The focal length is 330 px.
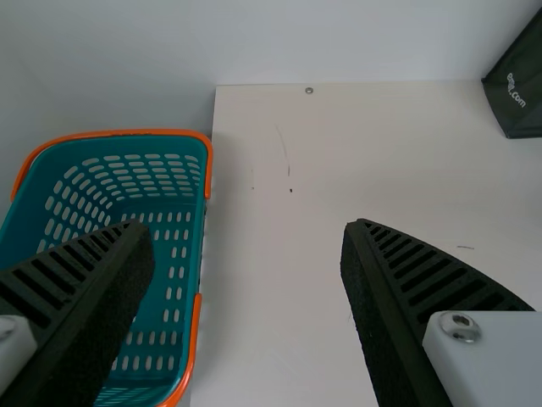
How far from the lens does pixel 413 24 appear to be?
19.34 inches

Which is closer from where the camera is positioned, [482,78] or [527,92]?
[527,92]

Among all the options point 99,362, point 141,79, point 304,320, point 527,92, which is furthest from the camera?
point 141,79

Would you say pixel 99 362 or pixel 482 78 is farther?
pixel 482 78

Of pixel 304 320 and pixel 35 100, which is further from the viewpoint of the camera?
pixel 35 100

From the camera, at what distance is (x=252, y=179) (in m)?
0.501

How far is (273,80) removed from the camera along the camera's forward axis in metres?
0.575

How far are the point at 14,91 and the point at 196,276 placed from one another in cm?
42.4

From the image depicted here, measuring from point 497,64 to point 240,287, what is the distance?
0.551 metres

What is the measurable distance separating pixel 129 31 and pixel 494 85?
1.947ft

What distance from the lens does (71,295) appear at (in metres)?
0.079

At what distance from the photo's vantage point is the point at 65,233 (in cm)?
46.9

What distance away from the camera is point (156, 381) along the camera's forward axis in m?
0.467

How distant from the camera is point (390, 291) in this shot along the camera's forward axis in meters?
0.083

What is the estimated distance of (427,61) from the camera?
0.548 m

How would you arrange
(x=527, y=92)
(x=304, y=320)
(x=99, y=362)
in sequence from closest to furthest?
1. (x=99, y=362)
2. (x=304, y=320)
3. (x=527, y=92)

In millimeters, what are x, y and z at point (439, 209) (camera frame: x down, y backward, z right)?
(17, -474, 243)

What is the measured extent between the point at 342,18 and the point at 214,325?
46.2 cm

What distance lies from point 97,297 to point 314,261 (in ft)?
1.254

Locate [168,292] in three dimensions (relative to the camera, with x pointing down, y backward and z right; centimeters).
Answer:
(15.2, -53.6, -16.8)

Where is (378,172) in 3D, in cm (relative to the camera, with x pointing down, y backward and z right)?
(-3.9, -50.2, 16.3)

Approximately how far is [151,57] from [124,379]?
1.615 feet

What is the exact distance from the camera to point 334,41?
1.681 feet
